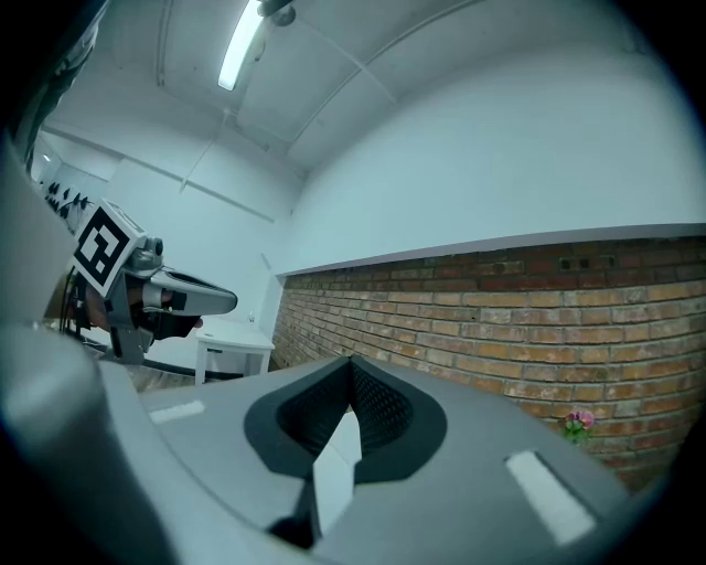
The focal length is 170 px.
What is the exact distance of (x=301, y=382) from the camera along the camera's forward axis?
7.5 centimetres

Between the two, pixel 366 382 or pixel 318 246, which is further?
pixel 318 246

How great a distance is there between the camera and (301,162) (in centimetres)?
213.0

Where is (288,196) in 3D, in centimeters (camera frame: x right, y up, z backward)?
(-90.9, 112.1, -211.1)

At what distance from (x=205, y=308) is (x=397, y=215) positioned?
77.2 centimetres

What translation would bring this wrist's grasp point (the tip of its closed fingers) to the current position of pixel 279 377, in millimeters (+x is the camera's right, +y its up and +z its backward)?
(-32, -1, 30)

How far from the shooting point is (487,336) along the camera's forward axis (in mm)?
469

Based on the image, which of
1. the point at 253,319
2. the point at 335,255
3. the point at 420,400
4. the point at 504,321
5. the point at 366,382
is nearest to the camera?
the point at 420,400

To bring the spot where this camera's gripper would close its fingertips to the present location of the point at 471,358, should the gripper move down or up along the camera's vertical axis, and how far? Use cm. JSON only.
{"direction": "down", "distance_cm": 23.1}

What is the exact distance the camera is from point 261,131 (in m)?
1.64

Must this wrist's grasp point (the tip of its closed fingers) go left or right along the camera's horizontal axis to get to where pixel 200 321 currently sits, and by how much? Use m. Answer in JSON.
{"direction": "left", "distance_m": 0.200}

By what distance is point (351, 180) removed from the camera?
3.899 ft

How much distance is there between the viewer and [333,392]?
89 millimetres

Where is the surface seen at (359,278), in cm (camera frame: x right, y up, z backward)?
(3.3, -0.8, -102.9)

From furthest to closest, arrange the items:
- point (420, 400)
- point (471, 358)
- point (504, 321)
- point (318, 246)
point (318, 246)
point (471, 358)
point (504, 321)
point (420, 400)

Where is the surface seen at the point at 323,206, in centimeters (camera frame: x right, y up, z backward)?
(-26.7, 62.8, -141.1)

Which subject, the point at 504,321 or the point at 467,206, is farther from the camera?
the point at 467,206

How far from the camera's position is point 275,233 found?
200.3 cm

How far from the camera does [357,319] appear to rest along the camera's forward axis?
36.72 inches

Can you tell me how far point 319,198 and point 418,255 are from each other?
1.29 m

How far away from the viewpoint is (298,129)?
1.63 metres

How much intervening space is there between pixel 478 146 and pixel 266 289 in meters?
2.21

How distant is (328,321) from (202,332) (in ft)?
3.10

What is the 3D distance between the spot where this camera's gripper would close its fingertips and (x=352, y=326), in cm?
87.3

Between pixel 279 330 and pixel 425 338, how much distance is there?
158.3 cm

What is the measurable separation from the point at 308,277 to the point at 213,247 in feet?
3.84

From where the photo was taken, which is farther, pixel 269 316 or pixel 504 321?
pixel 269 316
